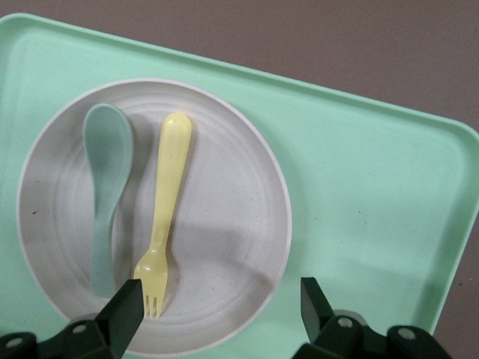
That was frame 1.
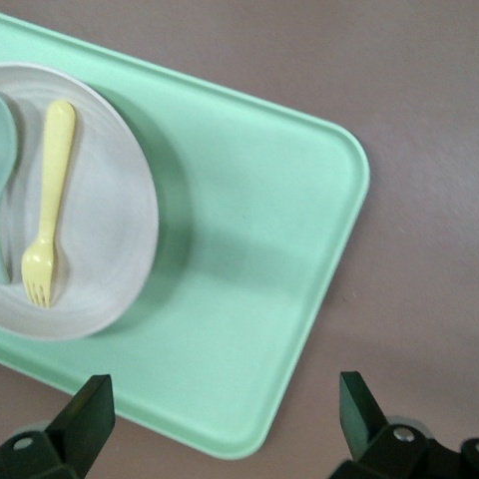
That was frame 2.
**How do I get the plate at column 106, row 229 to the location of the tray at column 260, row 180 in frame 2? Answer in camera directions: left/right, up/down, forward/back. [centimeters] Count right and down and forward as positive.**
(+11.5, -3.3, -2.7)

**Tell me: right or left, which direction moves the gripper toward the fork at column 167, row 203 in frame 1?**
left

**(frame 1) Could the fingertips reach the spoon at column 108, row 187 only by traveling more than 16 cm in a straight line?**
no

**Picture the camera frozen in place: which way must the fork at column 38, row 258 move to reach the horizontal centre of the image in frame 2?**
right

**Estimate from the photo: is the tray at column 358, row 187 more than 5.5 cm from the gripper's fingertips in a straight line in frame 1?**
yes

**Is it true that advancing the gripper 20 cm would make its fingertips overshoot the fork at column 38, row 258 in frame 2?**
yes

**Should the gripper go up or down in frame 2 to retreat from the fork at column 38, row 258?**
down

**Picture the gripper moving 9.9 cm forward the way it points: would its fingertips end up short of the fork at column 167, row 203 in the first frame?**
no

